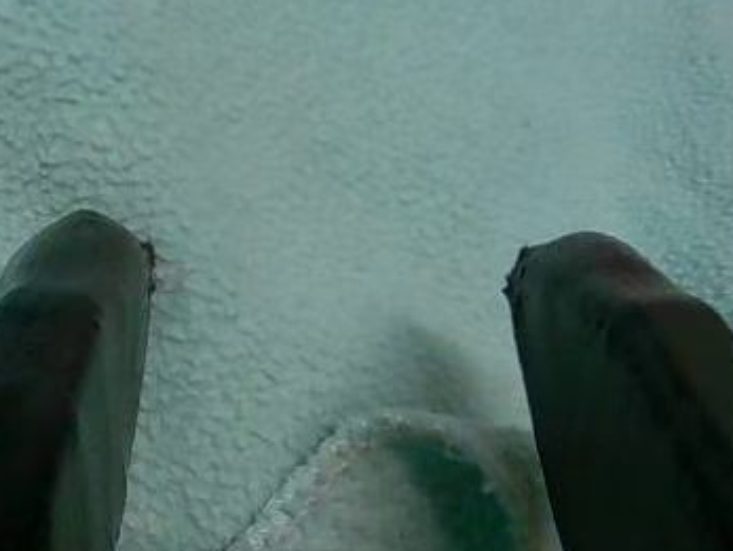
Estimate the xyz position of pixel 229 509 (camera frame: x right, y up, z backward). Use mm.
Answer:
(-16, -27, -99)

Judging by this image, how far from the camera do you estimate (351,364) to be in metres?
0.11

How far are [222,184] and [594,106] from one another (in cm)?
6.7

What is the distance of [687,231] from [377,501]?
0.07 metres

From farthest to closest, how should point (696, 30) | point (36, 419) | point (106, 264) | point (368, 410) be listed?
1. point (696, 30)
2. point (368, 410)
3. point (106, 264)
4. point (36, 419)

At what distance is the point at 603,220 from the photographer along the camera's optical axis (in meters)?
0.14

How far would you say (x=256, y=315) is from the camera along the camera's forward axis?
0.341 feet

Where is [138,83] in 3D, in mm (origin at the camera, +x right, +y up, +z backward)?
(-28, 23, -101)

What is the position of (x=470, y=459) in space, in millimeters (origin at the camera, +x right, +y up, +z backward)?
(12, -21, -104)

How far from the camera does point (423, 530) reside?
10.2cm

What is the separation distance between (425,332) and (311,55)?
0.132ft

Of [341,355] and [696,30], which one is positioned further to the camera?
[696,30]

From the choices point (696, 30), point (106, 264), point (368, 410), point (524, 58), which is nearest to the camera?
point (106, 264)

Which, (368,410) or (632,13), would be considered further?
(632,13)

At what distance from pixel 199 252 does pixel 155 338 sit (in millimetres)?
12

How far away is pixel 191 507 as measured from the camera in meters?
0.10

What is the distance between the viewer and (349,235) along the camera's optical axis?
0.375ft

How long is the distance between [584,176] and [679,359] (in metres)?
0.07

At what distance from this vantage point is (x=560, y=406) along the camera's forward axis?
89mm

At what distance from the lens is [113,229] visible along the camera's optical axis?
0.09 metres

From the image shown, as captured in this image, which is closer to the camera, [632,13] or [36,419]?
[36,419]

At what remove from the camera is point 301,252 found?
110mm
